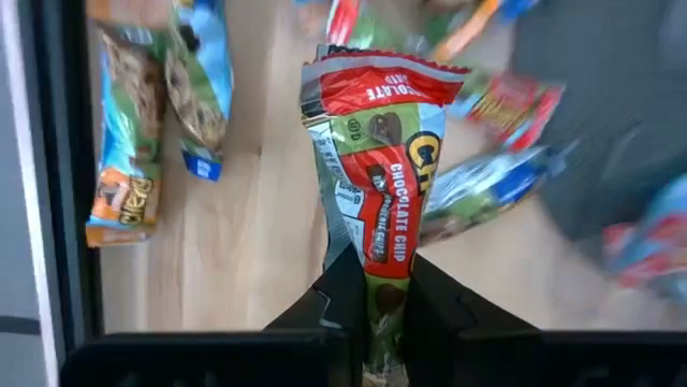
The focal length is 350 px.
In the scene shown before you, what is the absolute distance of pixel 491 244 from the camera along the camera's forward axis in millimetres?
236

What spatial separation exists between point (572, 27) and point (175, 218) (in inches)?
10.20

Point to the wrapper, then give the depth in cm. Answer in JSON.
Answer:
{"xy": [375, 282], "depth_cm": 8.2}

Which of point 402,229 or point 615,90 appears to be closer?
point 402,229

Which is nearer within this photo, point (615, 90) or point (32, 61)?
point (32, 61)

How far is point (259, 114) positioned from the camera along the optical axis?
0.657 ft

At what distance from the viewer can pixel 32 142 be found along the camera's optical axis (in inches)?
7.23

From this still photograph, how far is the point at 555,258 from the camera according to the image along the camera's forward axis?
242 mm

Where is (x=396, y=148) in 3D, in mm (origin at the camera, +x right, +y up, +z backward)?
(11, 10, -76)

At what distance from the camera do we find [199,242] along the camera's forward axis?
22.5 cm

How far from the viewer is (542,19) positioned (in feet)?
0.622

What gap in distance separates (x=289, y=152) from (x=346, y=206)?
13.4 cm

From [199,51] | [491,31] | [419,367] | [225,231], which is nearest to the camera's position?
[419,367]

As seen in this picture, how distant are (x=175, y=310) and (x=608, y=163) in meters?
0.303

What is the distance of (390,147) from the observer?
0.249ft

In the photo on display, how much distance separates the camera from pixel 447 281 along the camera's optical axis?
7.8 centimetres

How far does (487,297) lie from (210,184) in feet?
0.674

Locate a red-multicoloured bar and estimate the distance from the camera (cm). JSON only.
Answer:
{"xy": [375, 194], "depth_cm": 7.9}

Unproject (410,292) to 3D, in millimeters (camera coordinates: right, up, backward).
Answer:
(15, -22, -80)
